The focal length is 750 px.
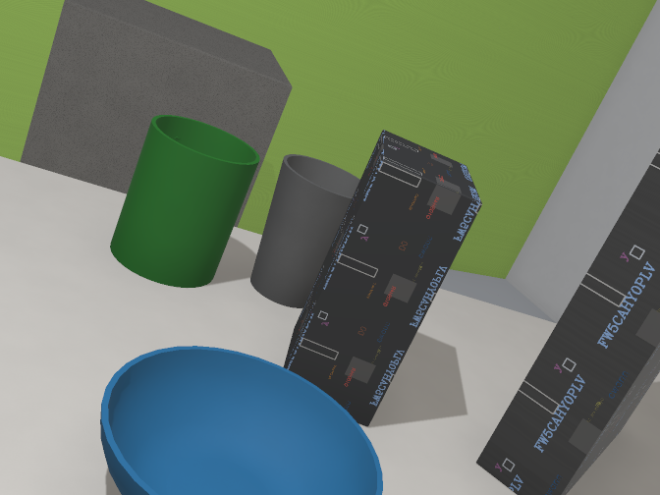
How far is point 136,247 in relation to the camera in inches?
21.55

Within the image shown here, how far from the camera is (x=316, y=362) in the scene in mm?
477

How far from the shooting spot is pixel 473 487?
476 mm

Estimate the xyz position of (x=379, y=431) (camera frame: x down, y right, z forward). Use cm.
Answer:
(12.1, 3.3, 49.2)

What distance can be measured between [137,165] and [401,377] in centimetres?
25.2

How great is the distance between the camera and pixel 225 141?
59.3 centimetres

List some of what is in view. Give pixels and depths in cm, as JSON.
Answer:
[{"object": "mug", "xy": [183, 201], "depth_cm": 53.0}, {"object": "cup", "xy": [301, 228], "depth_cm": 57.0}, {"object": "box", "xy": [382, 272], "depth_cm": 45.2}]

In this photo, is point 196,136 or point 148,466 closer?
point 148,466

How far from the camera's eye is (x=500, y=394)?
61.4 centimetres

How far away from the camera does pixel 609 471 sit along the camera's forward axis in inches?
22.37

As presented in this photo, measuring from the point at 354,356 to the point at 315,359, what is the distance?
2.5 centimetres

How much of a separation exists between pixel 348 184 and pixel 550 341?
0.228 m

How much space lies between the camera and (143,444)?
377mm

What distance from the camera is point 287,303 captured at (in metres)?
0.601

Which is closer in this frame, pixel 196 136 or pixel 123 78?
pixel 196 136

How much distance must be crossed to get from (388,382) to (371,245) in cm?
9.4

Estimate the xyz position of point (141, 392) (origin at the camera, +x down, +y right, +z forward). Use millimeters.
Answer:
(74, -96, 385)
